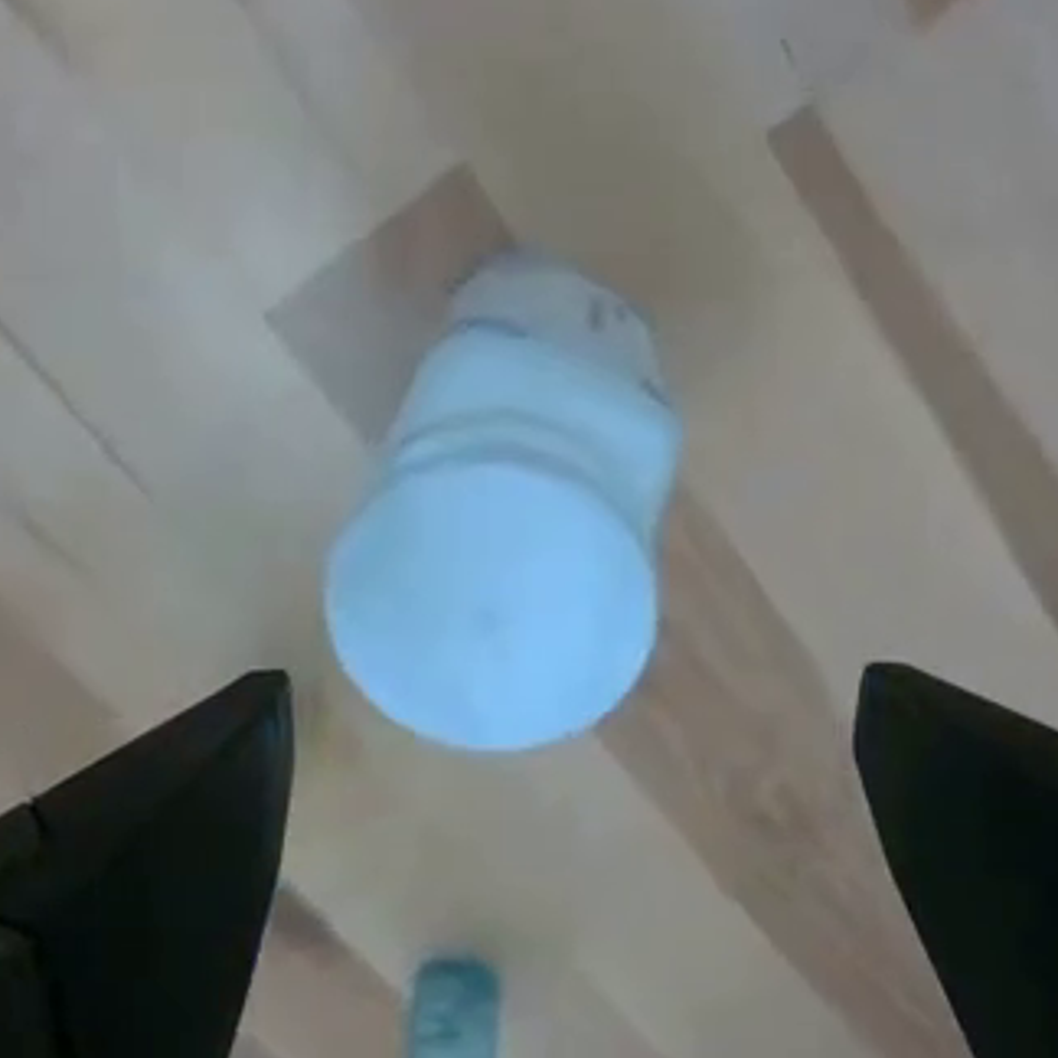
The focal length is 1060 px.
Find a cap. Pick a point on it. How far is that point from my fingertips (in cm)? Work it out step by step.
Where the fingertips would meet: pixel (574, 720), depth ≈ 11.0 cm
Cap: pixel (491, 602), depth ≈ 12.2 cm
Forward = object depth - fingertip depth = 12.2 - 11.0 = 1.2 cm
Right of the fingertips ≈ -0.8 cm
Down from the fingertips ≈ -1.1 cm
Total distance = sqrt(forward^2 + right^2 + down^2) = sqrt(1.2^2 + (-0.8)^2 + (-1.1)^2) = 1.8 cm
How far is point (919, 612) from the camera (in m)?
0.212
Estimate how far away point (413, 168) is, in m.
0.182
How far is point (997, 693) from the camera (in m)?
0.219
